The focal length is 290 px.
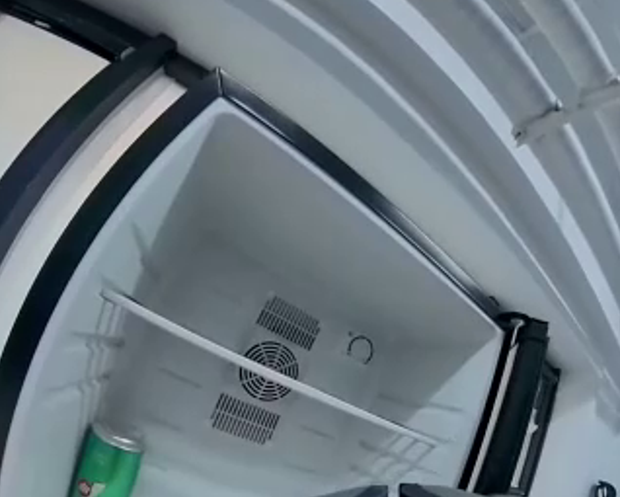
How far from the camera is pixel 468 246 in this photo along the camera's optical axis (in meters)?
1.05

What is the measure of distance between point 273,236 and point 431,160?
72.5 cm

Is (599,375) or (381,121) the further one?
(599,375)

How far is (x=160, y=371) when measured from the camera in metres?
0.34

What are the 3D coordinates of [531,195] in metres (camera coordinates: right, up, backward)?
(0.822, 0.254, -0.954)

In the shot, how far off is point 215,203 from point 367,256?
0.566 ft

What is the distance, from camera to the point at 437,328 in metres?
0.34

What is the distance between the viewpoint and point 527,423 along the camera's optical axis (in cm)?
22.0

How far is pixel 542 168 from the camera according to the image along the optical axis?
85.5 cm

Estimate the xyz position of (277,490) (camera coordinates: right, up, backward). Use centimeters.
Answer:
(-6.5, -32.8, -33.0)

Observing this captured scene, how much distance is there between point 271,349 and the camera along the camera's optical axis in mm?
383

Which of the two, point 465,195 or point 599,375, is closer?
point 465,195

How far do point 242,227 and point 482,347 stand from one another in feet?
1.06

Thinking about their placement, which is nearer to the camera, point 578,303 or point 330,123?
point 330,123

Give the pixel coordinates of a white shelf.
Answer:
(295,384)

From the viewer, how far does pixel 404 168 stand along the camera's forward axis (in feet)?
3.08

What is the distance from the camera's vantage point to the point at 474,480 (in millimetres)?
205

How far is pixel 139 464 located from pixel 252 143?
0.34m
